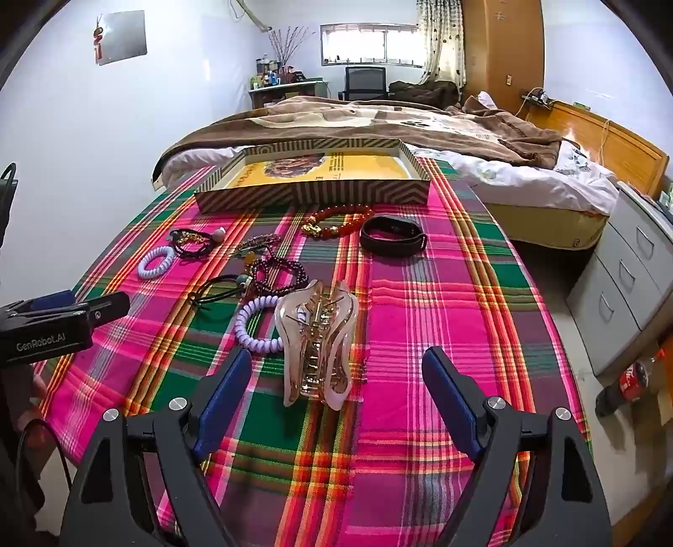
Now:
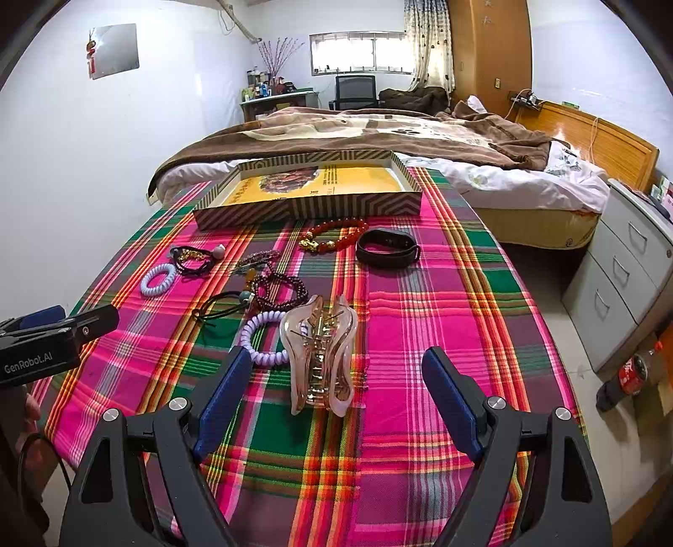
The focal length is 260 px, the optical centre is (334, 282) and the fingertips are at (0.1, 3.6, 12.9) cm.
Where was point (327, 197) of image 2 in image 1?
[333, 182]
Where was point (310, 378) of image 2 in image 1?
[305, 367]
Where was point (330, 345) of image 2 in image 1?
[327, 332]
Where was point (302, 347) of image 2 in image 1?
[297, 333]
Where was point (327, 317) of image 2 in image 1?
[325, 302]
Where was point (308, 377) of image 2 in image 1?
[303, 366]
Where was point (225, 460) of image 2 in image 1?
[213, 451]
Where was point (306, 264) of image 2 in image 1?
[307, 249]
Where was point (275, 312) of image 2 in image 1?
[273, 297]
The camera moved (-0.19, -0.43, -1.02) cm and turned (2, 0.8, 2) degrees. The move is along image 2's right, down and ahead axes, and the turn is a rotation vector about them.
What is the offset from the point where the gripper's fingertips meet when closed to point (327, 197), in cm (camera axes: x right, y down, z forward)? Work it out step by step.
In image 1: (333, 182)
Lens distortion: small
Without the rotation = (333, 182) rotated by (-2, -0.8, -2) degrees = (326, 192)
Disparity in y = 192 - 197 = -5 px, too small to triangulate
Estimated depth ≈ 31.4 cm
Right of the camera ≈ -0.9 cm
Down from the camera ≈ -10.7 cm
Offset = (right, down, depth) - fingertips = (-0.9, -10.7, 31.4) - (0.1, 3.6, 12.9) = (-1.0, -14.3, 18.5) cm
Is that point where the fingertips would close? no
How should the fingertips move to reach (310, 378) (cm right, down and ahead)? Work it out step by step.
In image 1: (305, 367)
Lens distortion: small
Without the rotation = (305, 367) rotated by (-2, -0.8, -2) degrees = (304, 378)
Disparity in x = 304 - 310 = -6 px, too small to triangulate
Estimated depth ≈ 13.8 cm
Right of the camera ≈ -1.4 cm
Down from the camera ≈ 5.4 cm
Offset = (right, down, depth) - fingertips = (-1.4, 5.4, 13.8) - (0.1, 3.6, 12.9) = (-1.5, 1.8, 0.9) cm
Is that point where the fingertips would close? no
